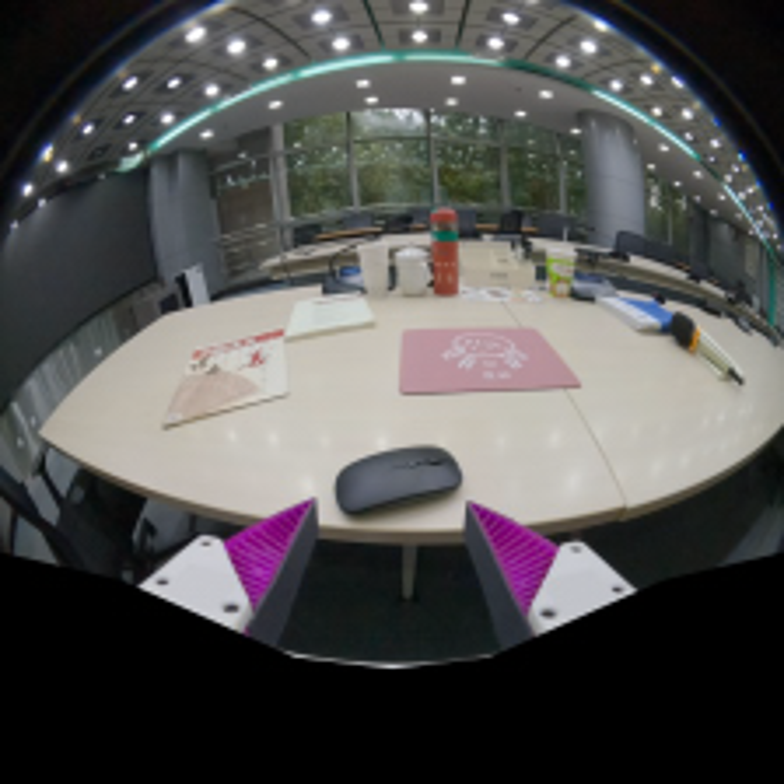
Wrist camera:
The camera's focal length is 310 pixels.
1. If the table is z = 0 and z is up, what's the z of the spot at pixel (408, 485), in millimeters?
20
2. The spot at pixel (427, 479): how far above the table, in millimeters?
19
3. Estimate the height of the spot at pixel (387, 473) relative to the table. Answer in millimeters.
20
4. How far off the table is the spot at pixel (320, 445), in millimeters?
0
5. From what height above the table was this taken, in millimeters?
220
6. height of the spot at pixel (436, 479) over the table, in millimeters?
19
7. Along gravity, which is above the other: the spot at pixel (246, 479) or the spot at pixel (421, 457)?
spot at pixel (421, 457)
